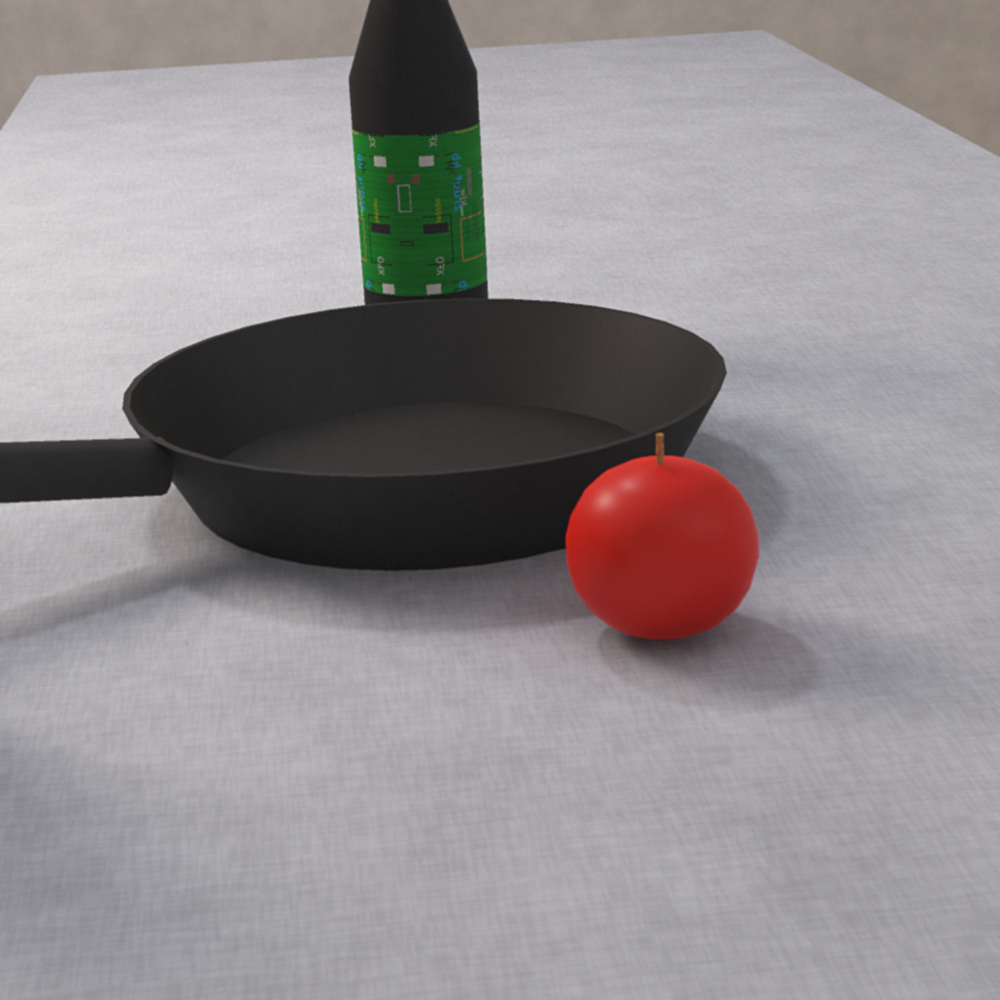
(1) Please report the distance between the lens and pixel (485, 333). Roughly is fine. Tell me briefly.
Solution: 93 cm.
(2) What distance separates the pan at pixel (393, 420) from the camera? Roughly is fine. Tell me briefly.
Solution: About 91 cm from the camera.
(3) If I'm looking through this camera, how far away is pixel (562, 479)? Roughly is fine. Tell me briefly.
Solution: Its depth is about 73 cm.
(4) Is the distance from the camera to pixel (168, 469) smaller than the distance from the camera to pixel (389, 909)? (Y/N)
Solution: N
(5) Need to know the nearer one: pixel (704, 10) or pixel (447, 181). Tell me briefly.
Solution: Pixel (447, 181) is closer.
(6) Guess how far pixel (475, 895) is from the lens. Roughly is fine. Tell me briefly.
Solution: Depth: 54 cm.
